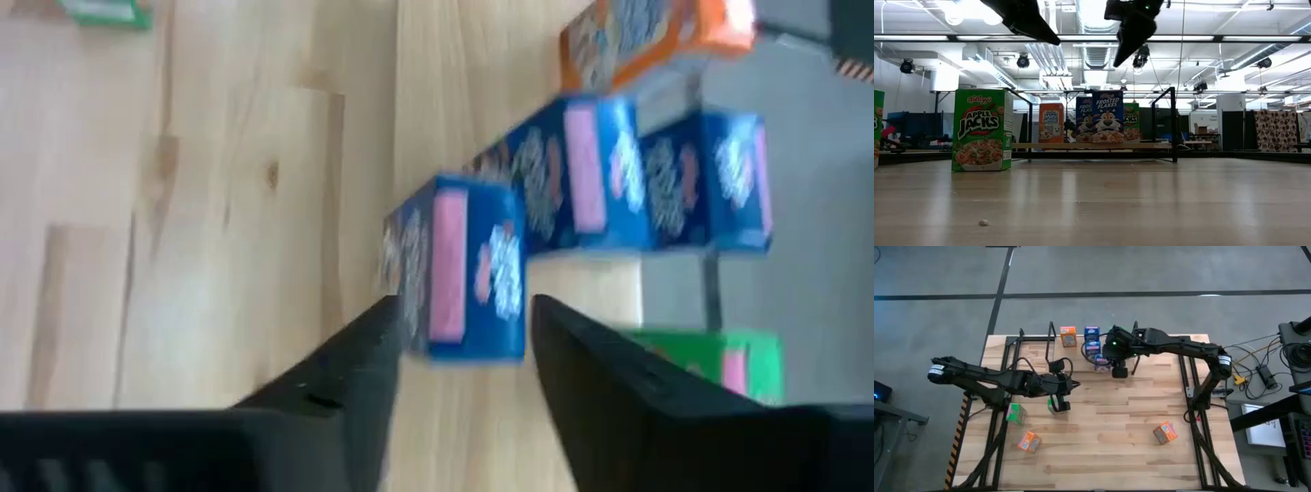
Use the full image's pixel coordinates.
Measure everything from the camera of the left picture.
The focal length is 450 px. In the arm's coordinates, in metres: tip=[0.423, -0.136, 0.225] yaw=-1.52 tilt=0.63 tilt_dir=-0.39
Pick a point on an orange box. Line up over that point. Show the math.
Orange box: at (656, 33)
Spot straight below the gripper: (413, 326)
Gap right in the picture ≈ 0.149 m
Gap up in the picture ≈ 0.171 m
Picture right, in the arm's axes = (cos(yaw), sin(yaw)) = (cos(-1.52), sin(-1.52)) = (0.051, -0.999)
Picture up, in the arm's axes = (-sin(yaw), cos(yaw)) = (0.999, 0.051)
Move = gap right × picture right + gap up × picture up = 0.149 × (0.051, -0.999) + 0.171 × (0.999, 0.051) = (0.178, -0.140) m
Goal = tip + move = (0.423, -0.136) + (0.178, -0.140) = (0.601, -0.276) m
Distance to move = √(0.178² + (-0.140)²) = 0.226 m
Lined up before moving (within 0.02 m)? 0.226 ≥ 0.02, so no
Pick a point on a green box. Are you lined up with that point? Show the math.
Green box: at (711, 363)
Spot straight below the gripper: (413, 326)
Gap right in the picture ≈ 0.149 m
Gap up in the picture ≈ -0.018 m
Picture right, in the arm's axes = (cos(yaw), sin(yaw)) = (cos(-1.52), sin(-1.52)) = (0.051, -0.999)
Picture up, in the arm's axes = (-sin(yaw), cos(yaw)) = (0.999, 0.051)
Move = gap right × picture right + gap up × picture up = 0.149 × (0.051, -0.999) + (-0.018) × (0.999, 0.051) = (-0.010, -0.150) m
Goal = tip + move = (0.423, -0.136) + (-0.010, -0.150) = (0.413, -0.286) m
Distance to move = √((-0.010)² + (-0.150)²) = 0.150 m
Lined up (within 0.02 m)? 0.150 ≥ 0.02, so no
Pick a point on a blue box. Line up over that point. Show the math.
Blue box: at (458, 266)
Spot straight below the gripper: (413, 326)
Gap right in the picture ≈ 0.014 m
Gap up in the picture ≈ 0.021 m
Picture right, in the arm's axes = (cos(yaw), sin(yaw)) = (cos(-1.52), sin(-1.52)) = (0.051, -0.999)
Picture up, in the arm's axes = (-sin(yaw), cos(yaw)) = (0.999, 0.051)
Move = gap right × picture right + gap up × picture up = 0.014 × (0.051, -0.999) + 0.021 × (0.999, 0.051) = (0.022, -0.013) m
Goal = tip + move = (0.423, -0.136) + (0.022, -0.013) = (0.445, -0.149) m
Distance to move = √(0.022² + (-0.013)²) = 0.026 m
Lined up before moving (within 0.02 m)? 0.026 ≥ 0.02, so no
